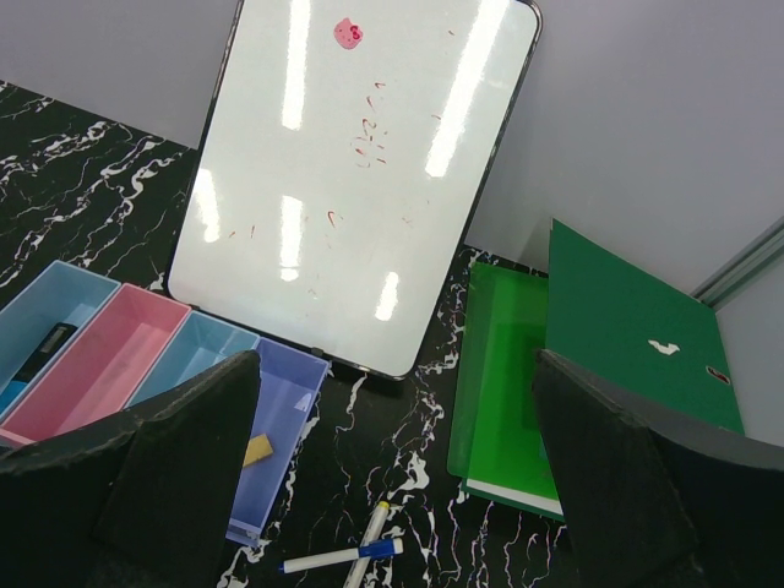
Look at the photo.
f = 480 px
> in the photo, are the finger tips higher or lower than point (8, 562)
higher
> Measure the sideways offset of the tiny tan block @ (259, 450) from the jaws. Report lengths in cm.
13.2 cm left
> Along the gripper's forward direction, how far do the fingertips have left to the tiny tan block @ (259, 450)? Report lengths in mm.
roughly 108 mm
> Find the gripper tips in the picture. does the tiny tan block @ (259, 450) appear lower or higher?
lower
